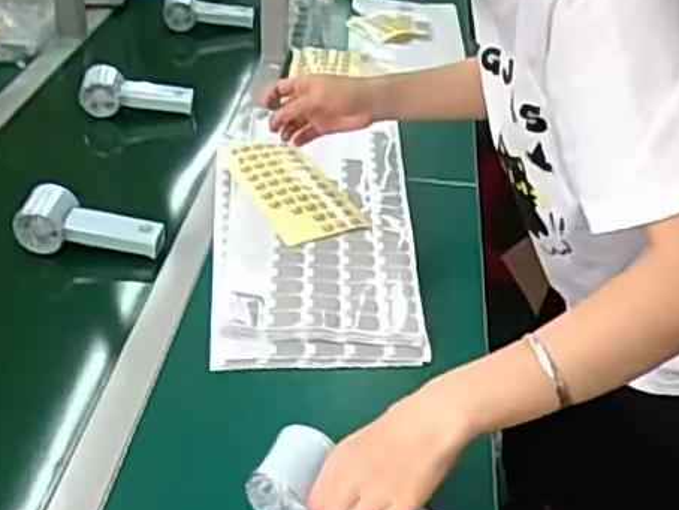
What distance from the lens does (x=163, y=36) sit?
160.1cm

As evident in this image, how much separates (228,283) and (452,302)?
8.86 inches

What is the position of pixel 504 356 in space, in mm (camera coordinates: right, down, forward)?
(113, 70, 604)

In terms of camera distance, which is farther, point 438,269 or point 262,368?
point 438,269

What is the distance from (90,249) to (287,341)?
272 millimetres

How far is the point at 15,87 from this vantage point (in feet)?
4.645

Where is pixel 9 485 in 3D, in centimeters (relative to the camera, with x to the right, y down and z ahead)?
(-61.9, 43.3, 162.3)

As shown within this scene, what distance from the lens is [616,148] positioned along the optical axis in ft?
2.012

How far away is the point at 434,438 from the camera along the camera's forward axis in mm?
590

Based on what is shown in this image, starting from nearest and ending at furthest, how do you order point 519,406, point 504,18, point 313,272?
point 519,406, point 504,18, point 313,272

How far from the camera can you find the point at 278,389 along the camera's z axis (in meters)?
0.779

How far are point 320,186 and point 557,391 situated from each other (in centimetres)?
51.8

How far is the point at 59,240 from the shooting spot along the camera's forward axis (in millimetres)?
943

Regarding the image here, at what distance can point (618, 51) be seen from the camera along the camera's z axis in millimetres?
598

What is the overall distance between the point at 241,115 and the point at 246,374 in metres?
0.535

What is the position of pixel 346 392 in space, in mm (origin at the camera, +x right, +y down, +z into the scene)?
(6, 125, 798)

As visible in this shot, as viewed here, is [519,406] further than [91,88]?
No

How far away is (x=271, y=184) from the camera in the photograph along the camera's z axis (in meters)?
1.035

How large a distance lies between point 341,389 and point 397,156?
0.418 metres

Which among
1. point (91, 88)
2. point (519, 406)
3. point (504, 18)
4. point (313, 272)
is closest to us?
point (519, 406)

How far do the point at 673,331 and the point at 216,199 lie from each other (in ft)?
1.998

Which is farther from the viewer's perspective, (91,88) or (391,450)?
(91,88)

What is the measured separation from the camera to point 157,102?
4.061 feet
